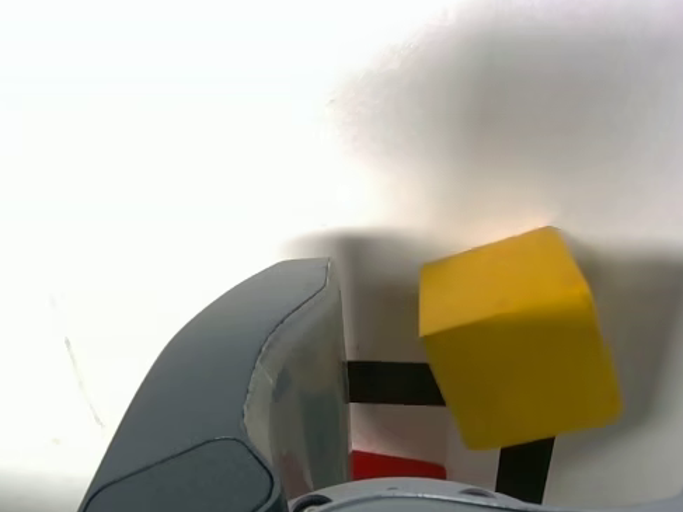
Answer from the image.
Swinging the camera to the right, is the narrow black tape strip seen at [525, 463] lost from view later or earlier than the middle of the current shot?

later

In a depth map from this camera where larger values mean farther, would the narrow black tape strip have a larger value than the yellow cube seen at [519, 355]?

yes

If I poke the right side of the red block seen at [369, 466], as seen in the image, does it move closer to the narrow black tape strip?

no

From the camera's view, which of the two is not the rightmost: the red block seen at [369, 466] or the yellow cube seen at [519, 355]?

the red block

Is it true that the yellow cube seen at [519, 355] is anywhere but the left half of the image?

yes

